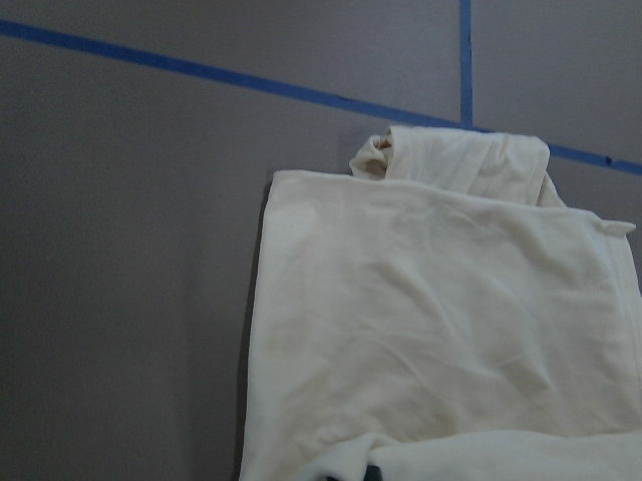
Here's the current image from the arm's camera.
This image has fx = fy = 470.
Question: How far is the spot at column 106, row 455 from where the picture was taken in centimeters?
Answer: 24

Question: How far is the spot at column 410, row 429 from where the picture was taken in centimeters?
Answer: 27

Question: How far is the spot at column 202, row 324 from where the picture was taken in centimeters?
Answer: 27

Question: How far is the spot at column 198, row 194 from where the picture was taken in centimeters?
Answer: 29

